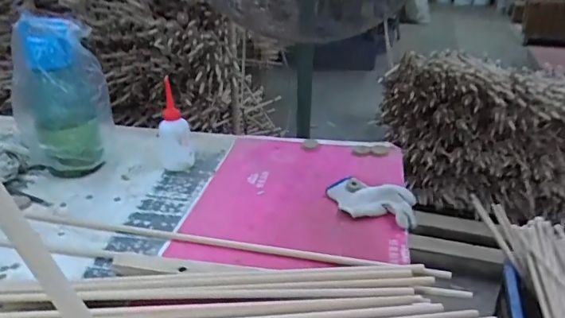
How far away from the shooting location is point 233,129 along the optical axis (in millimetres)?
1746

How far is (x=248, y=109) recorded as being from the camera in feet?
6.800

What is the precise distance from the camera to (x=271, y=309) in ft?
1.741

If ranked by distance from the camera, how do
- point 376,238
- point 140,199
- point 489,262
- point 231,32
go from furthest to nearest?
point 231,32
point 489,262
point 140,199
point 376,238

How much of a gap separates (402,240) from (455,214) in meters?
1.066

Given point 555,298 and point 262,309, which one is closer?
point 262,309

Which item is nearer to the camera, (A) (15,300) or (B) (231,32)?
(A) (15,300)

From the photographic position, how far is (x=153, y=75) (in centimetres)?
144.8

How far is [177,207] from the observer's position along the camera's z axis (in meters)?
0.762

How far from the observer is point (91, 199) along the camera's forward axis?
0.787 metres

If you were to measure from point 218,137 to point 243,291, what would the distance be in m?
0.477

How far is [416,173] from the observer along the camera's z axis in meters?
1.675

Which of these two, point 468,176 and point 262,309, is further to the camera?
point 468,176

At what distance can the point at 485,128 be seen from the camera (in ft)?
5.165

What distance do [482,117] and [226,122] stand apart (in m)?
0.913

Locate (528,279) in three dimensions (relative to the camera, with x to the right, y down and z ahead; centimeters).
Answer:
(51.8, 25.3, 94.6)

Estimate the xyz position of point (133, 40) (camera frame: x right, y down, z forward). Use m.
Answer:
(-0.465, -0.368, 1.403)

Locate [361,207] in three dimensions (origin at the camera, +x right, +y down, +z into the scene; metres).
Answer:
(0.126, 0.077, 0.718)

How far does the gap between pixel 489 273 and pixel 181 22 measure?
1250 mm

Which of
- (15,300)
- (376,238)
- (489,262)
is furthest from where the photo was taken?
(489,262)

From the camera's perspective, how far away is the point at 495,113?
1.463 metres

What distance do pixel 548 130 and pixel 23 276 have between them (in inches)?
60.10

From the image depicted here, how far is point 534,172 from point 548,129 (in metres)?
0.167
